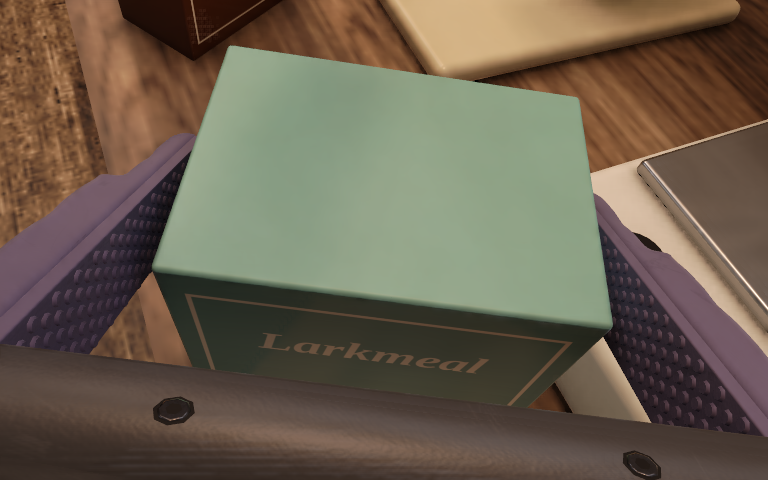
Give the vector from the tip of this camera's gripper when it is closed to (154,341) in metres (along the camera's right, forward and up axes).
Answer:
(-0.118, 0.091, -0.068)

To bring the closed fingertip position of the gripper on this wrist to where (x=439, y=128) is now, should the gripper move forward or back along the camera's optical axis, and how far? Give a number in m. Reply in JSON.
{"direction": "back", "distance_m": 0.039}

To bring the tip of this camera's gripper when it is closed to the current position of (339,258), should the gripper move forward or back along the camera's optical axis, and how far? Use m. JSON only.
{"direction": "back", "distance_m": 0.067}

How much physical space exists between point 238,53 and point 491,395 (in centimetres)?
13.1

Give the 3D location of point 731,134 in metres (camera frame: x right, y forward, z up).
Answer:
(0.198, 0.333, 0.060)

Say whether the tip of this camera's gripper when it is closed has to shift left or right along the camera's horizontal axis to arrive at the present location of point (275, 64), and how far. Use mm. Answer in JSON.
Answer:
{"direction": "left", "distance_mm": 33}

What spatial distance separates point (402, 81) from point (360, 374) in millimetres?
90

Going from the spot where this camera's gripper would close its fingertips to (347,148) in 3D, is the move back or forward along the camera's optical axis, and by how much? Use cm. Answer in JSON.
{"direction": "back", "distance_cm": 4.8}

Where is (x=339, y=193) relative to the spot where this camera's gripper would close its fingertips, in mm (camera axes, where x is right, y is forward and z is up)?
(-13, -56, -4)

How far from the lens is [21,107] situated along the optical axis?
1520 mm

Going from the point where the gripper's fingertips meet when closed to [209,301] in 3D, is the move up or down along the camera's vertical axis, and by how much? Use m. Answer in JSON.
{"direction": "down", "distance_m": 0.031}

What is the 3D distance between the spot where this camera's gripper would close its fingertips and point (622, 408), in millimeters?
147

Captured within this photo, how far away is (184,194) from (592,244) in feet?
0.344

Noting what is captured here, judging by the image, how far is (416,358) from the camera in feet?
0.539

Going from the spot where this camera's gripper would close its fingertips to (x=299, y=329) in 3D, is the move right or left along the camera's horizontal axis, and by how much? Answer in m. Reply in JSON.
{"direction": "left", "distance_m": 0.023}

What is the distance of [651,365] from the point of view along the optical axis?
0.452 ft

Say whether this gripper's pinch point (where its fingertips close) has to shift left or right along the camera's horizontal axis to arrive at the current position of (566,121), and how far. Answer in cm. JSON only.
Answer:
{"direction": "right", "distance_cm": 5.4}

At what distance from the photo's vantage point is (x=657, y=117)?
439 mm

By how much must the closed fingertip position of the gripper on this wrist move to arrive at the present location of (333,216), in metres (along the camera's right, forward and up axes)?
(-0.014, -0.060, -0.010)

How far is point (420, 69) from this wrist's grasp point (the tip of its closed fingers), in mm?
256
